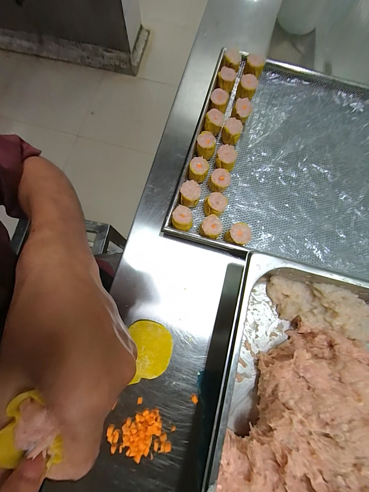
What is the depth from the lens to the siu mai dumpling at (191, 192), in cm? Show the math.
Edges: (190, 180), (190, 208)
True size across the line of sight ≈ 4.9 cm
Size in pixels = 208 − 180 = 28 px
Focal length ≈ 190 px
Distance from the camera = focal length × true size ÷ size in pixels = 190 × 4.9 ÷ 28 = 33.3 cm
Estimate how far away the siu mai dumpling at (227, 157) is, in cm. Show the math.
Edges: (228, 144), (228, 171)
True size across the line of sight ≈ 5.0 cm
Size in pixels = 171 − 144 = 27 px
Distance from the camera = focal length × true size ÷ size in pixels = 190 × 5.0 ÷ 27 = 35.2 cm
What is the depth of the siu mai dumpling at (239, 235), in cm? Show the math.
Edges: (224, 235), (251, 235)
True size across the line of sight ≈ 4.6 cm
Size in pixels = 251 − 224 = 27 px
Distance from the camera = focal length × true size ÷ size in pixels = 190 × 4.6 ÷ 27 = 32.4 cm
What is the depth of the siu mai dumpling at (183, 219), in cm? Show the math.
Edges: (181, 205), (182, 231)
True size across the line of sight ≈ 4.4 cm
Size in pixels = √((182 − 181)² + (231 − 205)²) = 26 px
Distance from the camera = focal length × true size ÷ size in pixels = 190 × 4.4 ÷ 26 = 32.2 cm
